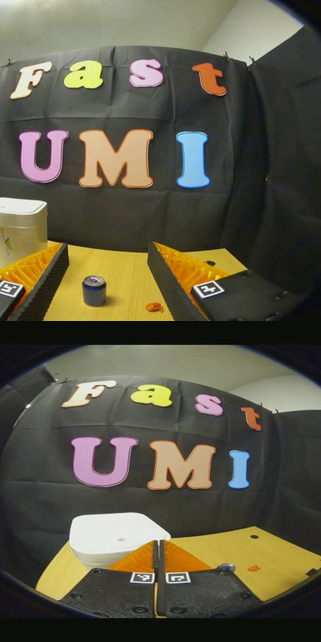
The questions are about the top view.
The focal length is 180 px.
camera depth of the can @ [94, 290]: 298mm
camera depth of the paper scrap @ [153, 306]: 338mm
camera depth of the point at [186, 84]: 1023mm
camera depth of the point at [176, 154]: 912mm
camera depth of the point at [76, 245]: 748mm
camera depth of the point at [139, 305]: 350mm
